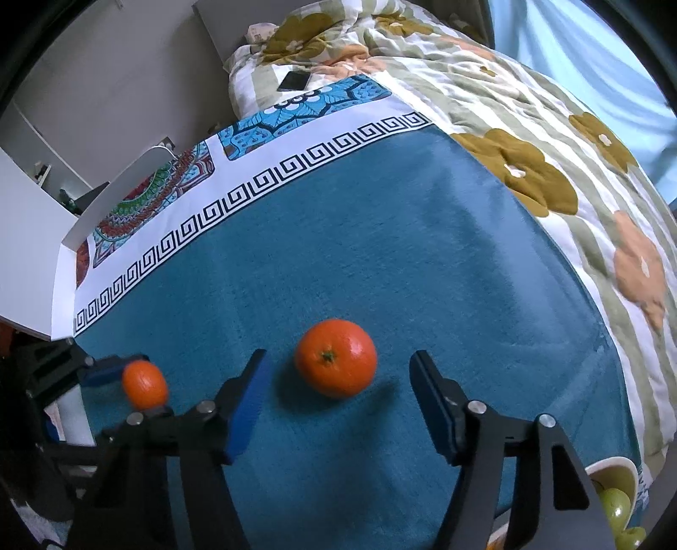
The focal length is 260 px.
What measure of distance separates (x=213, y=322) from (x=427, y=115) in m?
0.588

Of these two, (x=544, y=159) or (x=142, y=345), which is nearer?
(x=142, y=345)

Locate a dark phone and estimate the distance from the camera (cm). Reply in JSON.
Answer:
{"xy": [294, 81], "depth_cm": 57.4}

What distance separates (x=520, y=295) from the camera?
0.435 feet

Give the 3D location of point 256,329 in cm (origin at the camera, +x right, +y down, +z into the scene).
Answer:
(-4.9, 2.5, 14.9)

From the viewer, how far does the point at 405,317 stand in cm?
13.9

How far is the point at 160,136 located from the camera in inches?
33.77

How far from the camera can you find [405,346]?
0.439 feet

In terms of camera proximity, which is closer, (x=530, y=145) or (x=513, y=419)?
(x=513, y=419)

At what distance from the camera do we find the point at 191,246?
0.179 m

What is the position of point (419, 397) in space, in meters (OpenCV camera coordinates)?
(0.034, 0.046, 0.098)

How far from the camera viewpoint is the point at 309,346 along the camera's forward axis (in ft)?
0.376

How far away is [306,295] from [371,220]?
6.4cm

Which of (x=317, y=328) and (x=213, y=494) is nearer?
(x=213, y=494)

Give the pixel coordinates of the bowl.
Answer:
(614, 470)

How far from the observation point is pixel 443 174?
0.170m

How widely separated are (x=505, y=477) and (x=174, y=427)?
0.167m

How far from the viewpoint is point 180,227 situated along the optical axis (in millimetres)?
187

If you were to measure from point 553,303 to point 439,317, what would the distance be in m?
0.084
